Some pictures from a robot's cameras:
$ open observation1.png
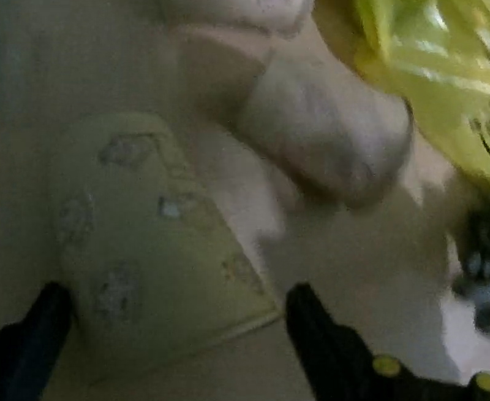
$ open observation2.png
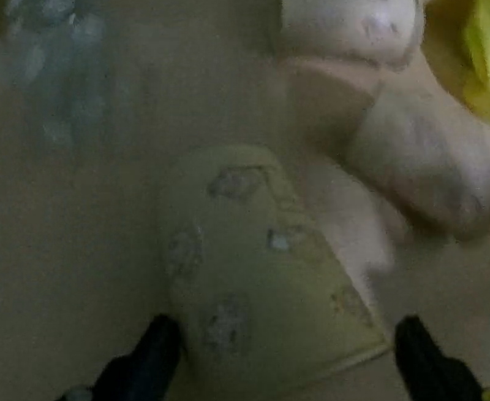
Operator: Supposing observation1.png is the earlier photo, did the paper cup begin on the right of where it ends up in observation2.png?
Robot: no
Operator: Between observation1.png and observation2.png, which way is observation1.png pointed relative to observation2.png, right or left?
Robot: right
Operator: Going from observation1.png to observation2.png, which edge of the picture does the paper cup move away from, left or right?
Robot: left
